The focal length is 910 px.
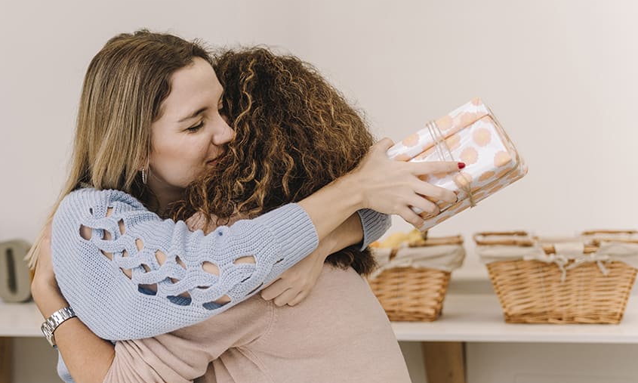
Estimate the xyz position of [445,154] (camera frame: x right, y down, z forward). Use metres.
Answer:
(0.15, -0.04, 1.11)

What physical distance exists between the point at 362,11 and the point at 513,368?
1056mm

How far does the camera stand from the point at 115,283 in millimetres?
1054

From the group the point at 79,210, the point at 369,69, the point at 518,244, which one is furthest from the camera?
the point at 369,69

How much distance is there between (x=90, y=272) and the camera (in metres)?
1.07

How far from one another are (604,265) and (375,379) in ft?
3.55

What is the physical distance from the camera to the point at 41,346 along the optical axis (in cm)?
277

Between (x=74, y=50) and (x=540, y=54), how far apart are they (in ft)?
4.39

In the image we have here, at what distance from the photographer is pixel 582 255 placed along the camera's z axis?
2035 mm

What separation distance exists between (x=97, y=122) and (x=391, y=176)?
40 centimetres

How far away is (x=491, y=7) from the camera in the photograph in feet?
8.10

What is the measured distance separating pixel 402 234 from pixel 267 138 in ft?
3.73

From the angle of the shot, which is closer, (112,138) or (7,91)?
(112,138)

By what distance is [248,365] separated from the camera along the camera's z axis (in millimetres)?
1118

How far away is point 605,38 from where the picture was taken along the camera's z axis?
2.42 m

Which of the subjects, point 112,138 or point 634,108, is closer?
point 112,138

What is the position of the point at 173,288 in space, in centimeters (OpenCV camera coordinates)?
(-17, 11, 103)

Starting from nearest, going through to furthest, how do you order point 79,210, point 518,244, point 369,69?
point 79,210 → point 518,244 → point 369,69

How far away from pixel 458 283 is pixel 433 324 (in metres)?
0.47

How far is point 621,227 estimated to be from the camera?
7.85 ft

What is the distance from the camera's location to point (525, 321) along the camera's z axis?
6.85ft

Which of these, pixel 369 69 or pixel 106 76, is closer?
pixel 106 76

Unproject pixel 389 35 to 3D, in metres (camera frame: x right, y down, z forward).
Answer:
(0.19, -0.43, 2.53)
